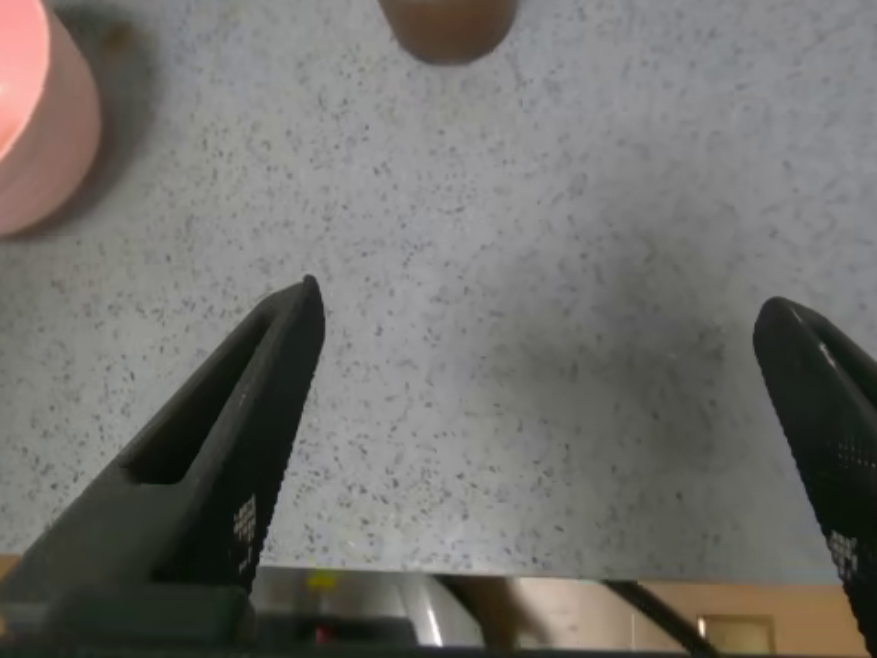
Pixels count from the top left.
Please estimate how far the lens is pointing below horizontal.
73°
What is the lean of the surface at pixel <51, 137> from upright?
15°
